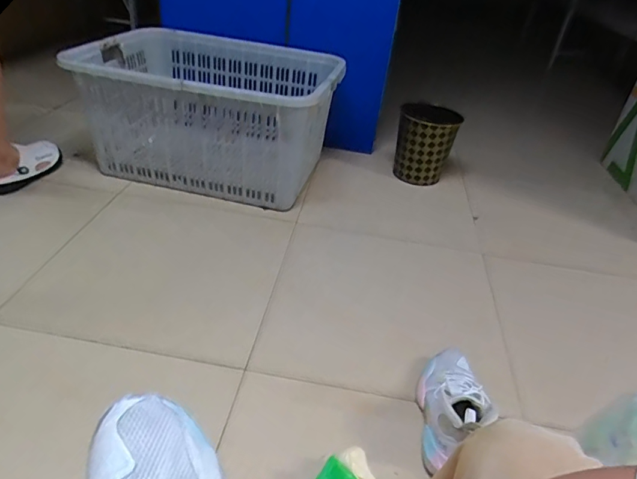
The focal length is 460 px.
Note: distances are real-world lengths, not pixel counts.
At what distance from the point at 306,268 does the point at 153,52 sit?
1258mm

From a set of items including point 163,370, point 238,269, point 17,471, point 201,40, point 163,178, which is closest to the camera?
point 17,471

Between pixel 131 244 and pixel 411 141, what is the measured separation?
1.096 m

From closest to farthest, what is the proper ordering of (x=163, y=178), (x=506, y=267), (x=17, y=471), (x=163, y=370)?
(x=17, y=471)
(x=163, y=370)
(x=506, y=267)
(x=163, y=178)

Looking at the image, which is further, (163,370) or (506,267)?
(506,267)

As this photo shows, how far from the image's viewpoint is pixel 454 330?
1429mm

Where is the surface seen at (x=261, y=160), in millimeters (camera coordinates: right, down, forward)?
(-188, -259, 1504)

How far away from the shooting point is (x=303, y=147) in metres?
1.588

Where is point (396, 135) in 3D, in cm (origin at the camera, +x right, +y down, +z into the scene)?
(34.8, -46.3, 203.6)

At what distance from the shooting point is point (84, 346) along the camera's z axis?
1.030 meters

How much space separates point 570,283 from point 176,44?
69.65 inches

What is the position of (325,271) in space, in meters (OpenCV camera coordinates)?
(0.020, 0.091, 1.326)

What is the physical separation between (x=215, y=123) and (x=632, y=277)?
1.395m

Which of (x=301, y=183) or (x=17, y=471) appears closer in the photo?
(x=17, y=471)

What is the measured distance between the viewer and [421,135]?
5.732 feet

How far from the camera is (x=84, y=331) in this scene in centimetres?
107.1

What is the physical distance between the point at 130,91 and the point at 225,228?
51.5cm

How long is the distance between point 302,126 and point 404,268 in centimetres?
56.3

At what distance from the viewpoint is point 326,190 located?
177.1cm

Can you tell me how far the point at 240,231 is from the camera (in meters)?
1.459

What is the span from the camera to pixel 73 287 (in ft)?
3.496

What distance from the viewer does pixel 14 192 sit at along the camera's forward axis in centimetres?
155.3

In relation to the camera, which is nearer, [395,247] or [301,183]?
[395,247]
